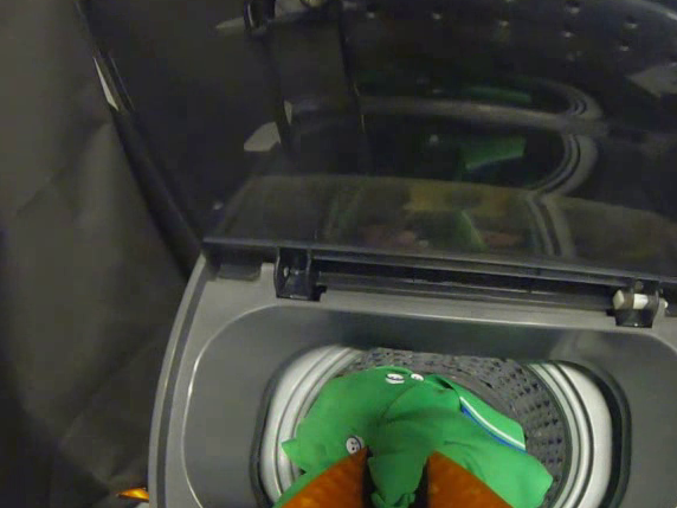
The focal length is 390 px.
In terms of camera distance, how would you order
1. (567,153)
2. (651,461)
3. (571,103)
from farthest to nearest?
(651,461)
(567,153)
(571,103)

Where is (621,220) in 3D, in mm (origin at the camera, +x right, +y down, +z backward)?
(156, -26, -175)

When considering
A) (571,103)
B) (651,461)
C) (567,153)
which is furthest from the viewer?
(651,461)

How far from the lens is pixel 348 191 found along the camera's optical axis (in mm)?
208

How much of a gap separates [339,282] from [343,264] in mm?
15

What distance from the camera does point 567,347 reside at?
0.240 m

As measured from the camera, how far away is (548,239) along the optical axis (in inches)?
8.00

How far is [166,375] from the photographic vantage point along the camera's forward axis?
9.14 inches

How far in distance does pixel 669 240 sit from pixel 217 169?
27.6cm

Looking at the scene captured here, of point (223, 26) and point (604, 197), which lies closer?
point (223, 26)

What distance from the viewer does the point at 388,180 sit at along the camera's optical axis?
195mm

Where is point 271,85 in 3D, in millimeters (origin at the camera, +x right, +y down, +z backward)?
(-32, -85, -155)

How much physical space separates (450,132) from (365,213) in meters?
0.078

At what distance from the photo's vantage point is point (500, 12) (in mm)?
102

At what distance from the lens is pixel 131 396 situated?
57.3 centimetres

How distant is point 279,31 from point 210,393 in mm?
244

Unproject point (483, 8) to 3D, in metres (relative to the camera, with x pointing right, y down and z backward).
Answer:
(0.044, -0.101, -0.103)

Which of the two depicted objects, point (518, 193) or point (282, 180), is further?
point (282, 180)

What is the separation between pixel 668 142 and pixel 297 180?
19.0 cm

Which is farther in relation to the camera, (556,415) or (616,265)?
(556,415)

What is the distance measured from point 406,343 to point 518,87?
0.215 metres

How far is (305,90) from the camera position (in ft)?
0.509

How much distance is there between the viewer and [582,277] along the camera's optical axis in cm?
21.8
